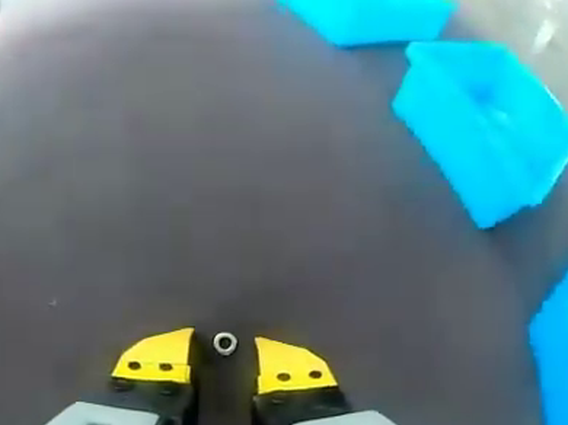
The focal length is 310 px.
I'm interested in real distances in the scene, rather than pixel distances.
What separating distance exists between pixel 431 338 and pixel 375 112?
5.70 inches

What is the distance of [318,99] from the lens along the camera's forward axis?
194mm

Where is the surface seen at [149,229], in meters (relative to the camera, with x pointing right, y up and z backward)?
(-0.064, -0.009, -0.138)

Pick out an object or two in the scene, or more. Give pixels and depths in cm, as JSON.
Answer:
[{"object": "dark table", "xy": [127, 152], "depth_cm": 15.5}]

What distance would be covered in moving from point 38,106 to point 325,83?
210 mm

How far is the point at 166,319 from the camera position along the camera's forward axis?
121 millimetres

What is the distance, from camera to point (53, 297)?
113 millimetres

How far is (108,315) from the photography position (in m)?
0.116

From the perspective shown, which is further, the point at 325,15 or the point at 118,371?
the point at 325,15

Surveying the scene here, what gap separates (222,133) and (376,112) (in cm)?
10.6

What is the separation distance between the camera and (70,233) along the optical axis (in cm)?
12.8

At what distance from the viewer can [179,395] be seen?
0.067 meters

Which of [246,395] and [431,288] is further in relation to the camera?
[431,288]

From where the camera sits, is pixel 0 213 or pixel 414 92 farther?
pixel 414 92

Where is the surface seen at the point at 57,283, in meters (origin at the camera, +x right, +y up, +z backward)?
(-0.106, -0.037, -0.116)

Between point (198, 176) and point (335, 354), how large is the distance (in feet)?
0.361

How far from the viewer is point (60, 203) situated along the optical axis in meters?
0.134

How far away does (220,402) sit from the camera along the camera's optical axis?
0.359 ft
